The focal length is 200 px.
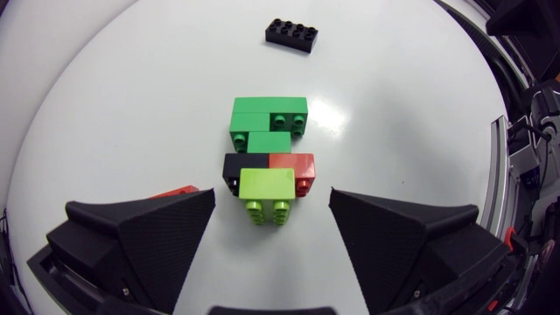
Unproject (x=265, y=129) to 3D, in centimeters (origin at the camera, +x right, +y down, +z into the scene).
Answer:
(-0.4, -1.0, 15.3)

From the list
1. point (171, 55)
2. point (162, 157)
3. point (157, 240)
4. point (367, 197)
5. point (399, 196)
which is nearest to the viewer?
point (157, 240)

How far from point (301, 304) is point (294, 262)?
4.4 cm

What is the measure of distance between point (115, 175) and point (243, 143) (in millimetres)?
165

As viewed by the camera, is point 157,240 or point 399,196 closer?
point 157,240

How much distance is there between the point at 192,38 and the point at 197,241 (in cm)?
27.7

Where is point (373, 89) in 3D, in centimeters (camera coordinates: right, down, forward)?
(12.4, -6.3, 21.2)

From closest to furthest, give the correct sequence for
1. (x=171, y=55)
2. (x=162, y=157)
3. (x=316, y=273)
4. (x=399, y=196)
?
1. (x=316, y=273)
2. (x=399, y=196)
3. (x=162, y=157)
4. (x=171, y=55)

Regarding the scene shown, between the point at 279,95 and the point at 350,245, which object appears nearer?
the point at 350,245

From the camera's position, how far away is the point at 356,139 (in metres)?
0.188

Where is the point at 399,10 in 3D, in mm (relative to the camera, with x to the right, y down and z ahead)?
(286, -291, 299)

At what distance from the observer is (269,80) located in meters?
0.217

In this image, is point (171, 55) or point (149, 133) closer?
point (149, 133)

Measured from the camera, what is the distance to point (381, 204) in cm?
6.6

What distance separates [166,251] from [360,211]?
0.082m

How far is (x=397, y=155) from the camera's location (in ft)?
0.591

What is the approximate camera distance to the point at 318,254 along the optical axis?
14.9 cm

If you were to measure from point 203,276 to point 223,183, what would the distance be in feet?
0.302

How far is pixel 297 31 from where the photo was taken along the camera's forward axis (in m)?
0.221

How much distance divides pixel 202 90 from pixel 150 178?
113mm

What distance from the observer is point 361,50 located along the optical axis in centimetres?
23.8

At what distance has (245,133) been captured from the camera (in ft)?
0.504

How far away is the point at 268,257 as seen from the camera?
150 mm
